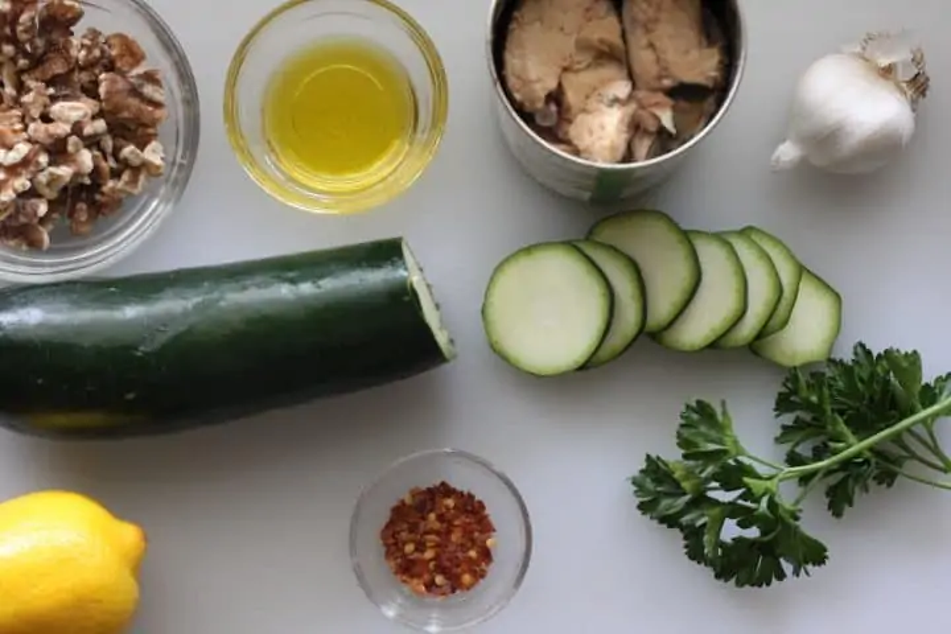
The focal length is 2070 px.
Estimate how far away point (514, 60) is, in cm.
68.0
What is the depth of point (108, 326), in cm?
69.1
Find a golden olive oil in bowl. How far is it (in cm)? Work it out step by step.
Position in the image: (340, 115)
Opposite edges: (292, 177), (387, 53)
Size in pixels = √((387 - 292)² + (177 - 53)²) = 156 px
True size ≈ 5.6 cm
Depth = focal length · true size / size in pixels = 2070 · 5.6 / 156 = 74.3 cm
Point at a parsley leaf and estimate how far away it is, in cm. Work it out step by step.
Position in the image: (725, 505)
Opposite edges: (678, 428), (793, 575)
Size in pixels = √((793 - 678)² + (575 - 428)²) = 187 px
True size ≈ 6.4 cm
Depth = focal length · true size / size in pixels = 2070 · 6.4 / 187 = 70.8 cm
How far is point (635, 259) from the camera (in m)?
0.727
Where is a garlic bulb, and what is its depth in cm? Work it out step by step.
Position in the image: (855, 107)
Opposite edges: (777, 169), (919, 50)
Size in pixels = √((919 - 777)² + (169 - 50)²) = 185 px
True size ≈ 6.4 cm
Depth = focal length · true size / size in pixels = 2070 · 6.4 / 185 = 71.6 cm
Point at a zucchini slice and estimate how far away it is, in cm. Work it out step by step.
Position in the image: (547, 309)
Opposite edges: (519, 369), (575, 247)
Size in pixels = √((575 - 519)² + (369 - 247)²) = 134 px
True size ≈ 4.7 cm
Depth = focal length · true size / size in pixels = 2070 · 4.7 / 134 = 72.6 cm
